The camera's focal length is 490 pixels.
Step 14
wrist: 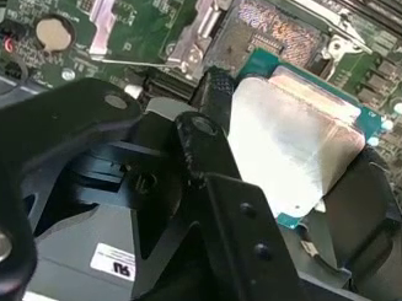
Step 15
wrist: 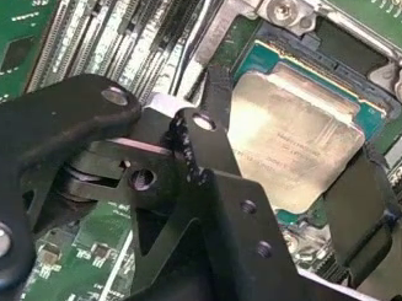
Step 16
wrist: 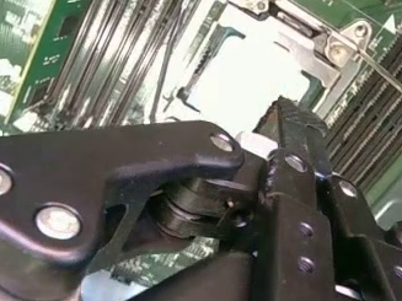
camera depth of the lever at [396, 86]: 21.5 cm.
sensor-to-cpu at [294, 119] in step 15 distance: 13.8 cm.
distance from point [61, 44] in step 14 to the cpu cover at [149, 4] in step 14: 5.9 cm.
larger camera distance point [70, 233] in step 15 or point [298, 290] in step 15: Point [70, 233] in step 15.
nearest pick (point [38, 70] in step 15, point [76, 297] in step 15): Point [38, 70] in step 15.
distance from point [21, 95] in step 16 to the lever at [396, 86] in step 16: 16.1 cm.
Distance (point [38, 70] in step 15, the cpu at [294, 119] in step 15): 7.8 cm.
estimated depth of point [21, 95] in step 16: 20.4 cm.
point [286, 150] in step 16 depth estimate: 12.9 cm.
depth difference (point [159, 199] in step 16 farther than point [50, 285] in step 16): 4.0 cm.
